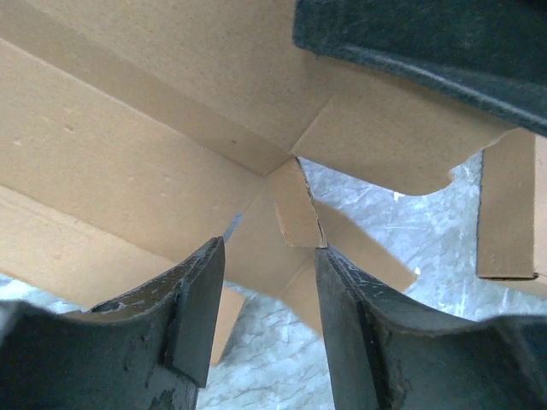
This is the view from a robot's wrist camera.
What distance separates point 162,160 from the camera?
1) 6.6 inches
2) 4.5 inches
1)

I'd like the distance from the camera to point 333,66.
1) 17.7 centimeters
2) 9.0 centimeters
2)

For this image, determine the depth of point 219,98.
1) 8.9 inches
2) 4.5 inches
2)

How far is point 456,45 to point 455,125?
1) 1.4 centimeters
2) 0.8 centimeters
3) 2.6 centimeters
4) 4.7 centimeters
3)

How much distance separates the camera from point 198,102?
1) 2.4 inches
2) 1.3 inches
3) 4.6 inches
3)

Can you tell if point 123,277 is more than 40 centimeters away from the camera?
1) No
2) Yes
1)

